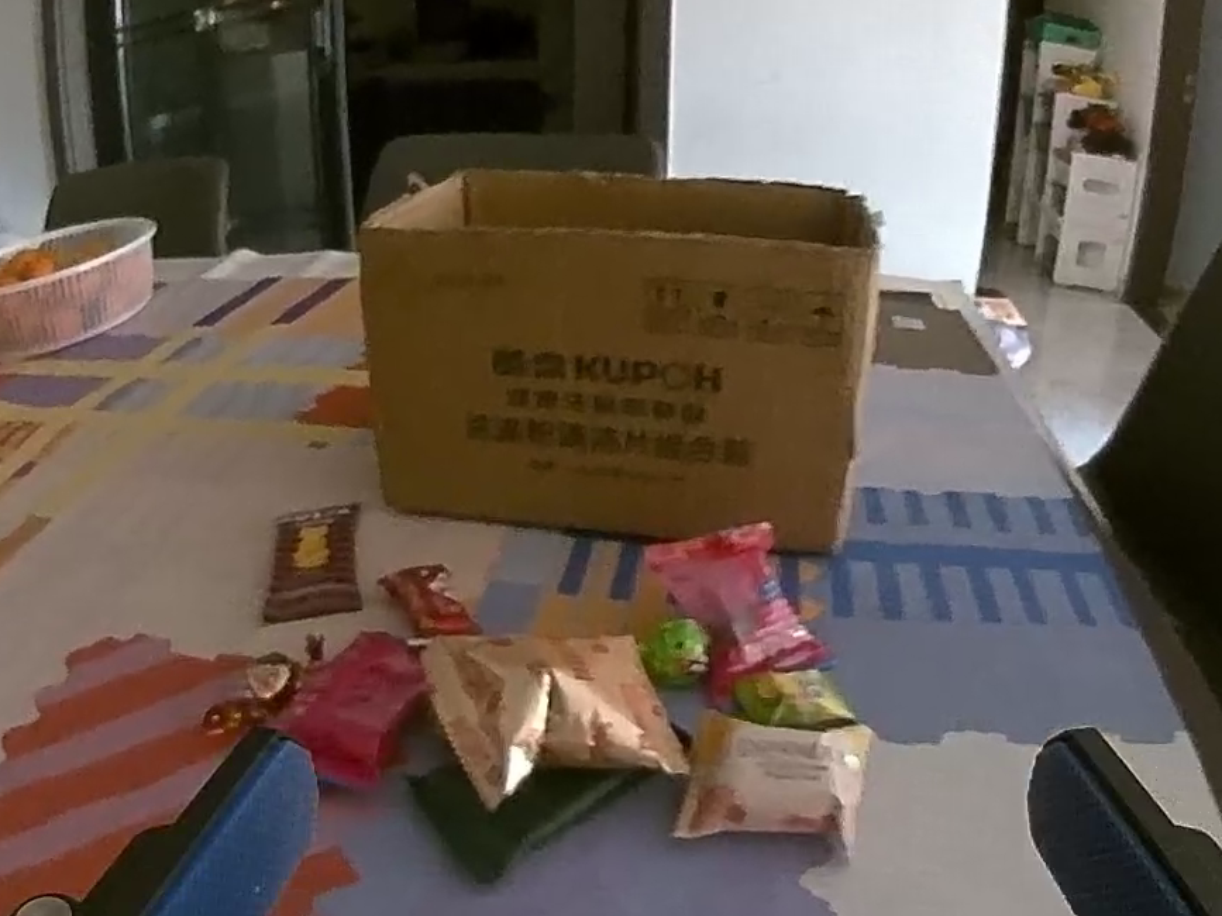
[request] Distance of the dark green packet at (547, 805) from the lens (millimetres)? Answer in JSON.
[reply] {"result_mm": 272}
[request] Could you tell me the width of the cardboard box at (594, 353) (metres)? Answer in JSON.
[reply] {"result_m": 0.228}
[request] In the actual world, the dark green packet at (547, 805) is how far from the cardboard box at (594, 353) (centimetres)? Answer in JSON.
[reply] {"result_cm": 19.3}
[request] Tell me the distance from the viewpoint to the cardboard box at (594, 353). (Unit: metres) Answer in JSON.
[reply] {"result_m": 0.376}
